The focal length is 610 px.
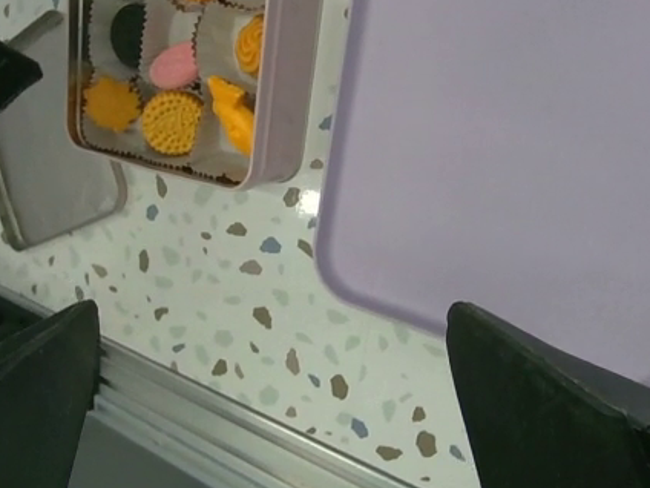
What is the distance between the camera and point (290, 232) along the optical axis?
432 mm

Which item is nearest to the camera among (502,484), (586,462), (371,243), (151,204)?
(586,462)

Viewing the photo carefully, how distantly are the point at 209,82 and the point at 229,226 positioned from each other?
4.56 inches

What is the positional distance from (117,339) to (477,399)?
48.3cm

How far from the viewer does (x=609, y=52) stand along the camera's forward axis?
31.3 cm

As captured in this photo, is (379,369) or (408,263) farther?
(379,369)

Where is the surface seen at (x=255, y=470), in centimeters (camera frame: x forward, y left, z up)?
(49.1, 5.7, -18.5)

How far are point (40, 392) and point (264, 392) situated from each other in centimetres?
37.7

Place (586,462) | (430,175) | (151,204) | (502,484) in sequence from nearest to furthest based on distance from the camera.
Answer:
(586,462) < (502,484) < (430,175) < (151,204)

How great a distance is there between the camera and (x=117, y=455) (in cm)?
57.9

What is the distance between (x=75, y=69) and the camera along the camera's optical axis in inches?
17.39

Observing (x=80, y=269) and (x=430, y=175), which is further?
(x=80, y=269)

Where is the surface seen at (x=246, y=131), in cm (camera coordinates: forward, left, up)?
(39.3, 5.2, 7.4)

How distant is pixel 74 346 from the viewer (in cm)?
12.6

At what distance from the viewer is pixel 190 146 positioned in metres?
0.438

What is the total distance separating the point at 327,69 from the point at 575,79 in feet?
0.493

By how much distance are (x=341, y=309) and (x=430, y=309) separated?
0.217ft

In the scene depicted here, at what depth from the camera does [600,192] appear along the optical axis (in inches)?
12.92

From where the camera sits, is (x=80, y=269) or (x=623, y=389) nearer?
(x=623, y=389)

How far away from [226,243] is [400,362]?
16.0 centimetres

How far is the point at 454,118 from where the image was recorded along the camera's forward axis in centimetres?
35.8

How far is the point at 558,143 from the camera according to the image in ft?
1.093

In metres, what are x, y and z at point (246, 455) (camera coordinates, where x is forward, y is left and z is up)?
(0.493, 0.065, -0.174)
